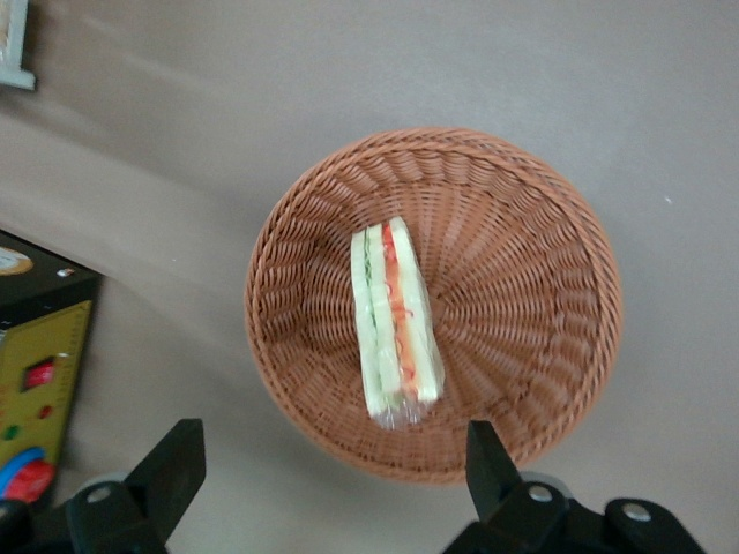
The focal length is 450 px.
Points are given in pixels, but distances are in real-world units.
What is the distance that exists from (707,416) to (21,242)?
653 mm

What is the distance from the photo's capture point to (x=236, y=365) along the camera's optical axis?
44.5 centimetres

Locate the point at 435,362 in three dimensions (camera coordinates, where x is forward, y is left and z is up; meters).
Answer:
(0.310, -0.044, -0.055)

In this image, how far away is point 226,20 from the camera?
0.368m

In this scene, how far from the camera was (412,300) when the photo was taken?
0.316 meters

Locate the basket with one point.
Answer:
(433, 305)

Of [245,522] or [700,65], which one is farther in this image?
[245,522]

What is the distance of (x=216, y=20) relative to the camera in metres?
0.369

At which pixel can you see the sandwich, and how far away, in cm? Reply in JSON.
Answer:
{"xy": [395, 321], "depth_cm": 31.0}

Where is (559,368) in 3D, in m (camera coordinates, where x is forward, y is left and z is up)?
(0.365, -0.153, -0.070)

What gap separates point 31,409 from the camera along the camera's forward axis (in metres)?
0.419

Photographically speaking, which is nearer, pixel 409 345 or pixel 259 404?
pixel 409 345

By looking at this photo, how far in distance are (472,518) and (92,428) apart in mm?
418

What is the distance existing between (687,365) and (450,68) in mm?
319

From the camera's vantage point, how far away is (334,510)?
470mm

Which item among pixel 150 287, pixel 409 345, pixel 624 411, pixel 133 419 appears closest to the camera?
pixel 409 345

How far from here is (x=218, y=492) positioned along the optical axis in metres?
0.486

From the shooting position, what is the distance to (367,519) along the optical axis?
1.530ft

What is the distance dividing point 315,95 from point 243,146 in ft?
0.256
